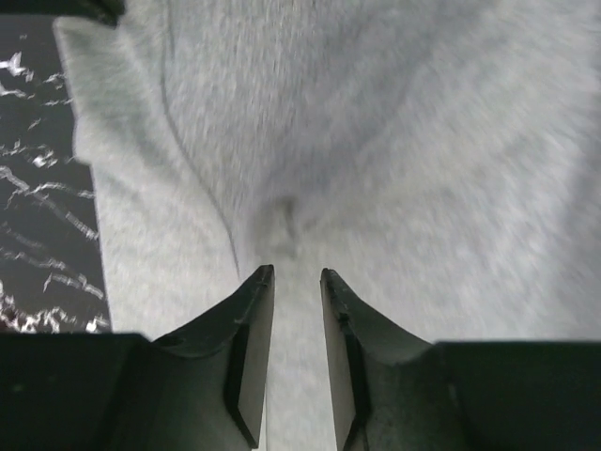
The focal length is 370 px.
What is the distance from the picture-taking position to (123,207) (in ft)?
0.723

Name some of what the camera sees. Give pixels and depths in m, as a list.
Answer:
- grey cloth (393, 141): 0.154 m

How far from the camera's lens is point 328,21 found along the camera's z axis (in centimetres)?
14.3

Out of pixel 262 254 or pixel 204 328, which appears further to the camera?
pixel 262 254

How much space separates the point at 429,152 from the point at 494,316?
0.270 feet

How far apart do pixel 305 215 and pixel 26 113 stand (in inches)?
7.45

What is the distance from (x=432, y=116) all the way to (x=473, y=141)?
0.76 inches

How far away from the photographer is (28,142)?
23.4 cm

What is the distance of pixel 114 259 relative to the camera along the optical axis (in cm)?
23.9

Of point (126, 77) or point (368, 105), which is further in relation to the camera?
point (126, 77)

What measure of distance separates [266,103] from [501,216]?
113 millimetres

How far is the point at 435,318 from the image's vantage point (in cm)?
18.0

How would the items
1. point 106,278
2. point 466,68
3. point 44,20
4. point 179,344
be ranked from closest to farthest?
point 179,344, point 466,68, point 44,20, point 106,278

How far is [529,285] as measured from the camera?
15.8 centimetres

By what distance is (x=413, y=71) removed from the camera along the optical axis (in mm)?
141

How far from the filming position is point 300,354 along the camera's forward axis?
8.63 inches

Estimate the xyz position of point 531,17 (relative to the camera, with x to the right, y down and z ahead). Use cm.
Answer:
(7.8, -7.2, 12.3)

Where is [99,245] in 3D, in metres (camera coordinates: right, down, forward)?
(-0.138, 0.011, 0.248)
